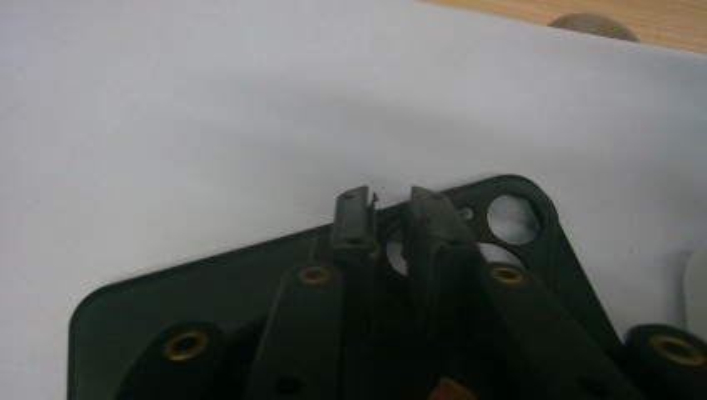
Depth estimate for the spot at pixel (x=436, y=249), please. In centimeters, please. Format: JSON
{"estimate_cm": 7.5}
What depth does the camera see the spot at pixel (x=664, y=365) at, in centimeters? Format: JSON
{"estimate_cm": 5.3}
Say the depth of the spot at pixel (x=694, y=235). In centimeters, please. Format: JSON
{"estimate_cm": 12.3}
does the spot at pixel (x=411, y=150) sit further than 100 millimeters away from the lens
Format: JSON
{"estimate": true}
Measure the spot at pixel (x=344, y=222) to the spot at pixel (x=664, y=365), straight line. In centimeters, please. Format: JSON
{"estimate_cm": 6.3}
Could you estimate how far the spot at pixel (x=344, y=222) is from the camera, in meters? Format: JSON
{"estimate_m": 0.089}
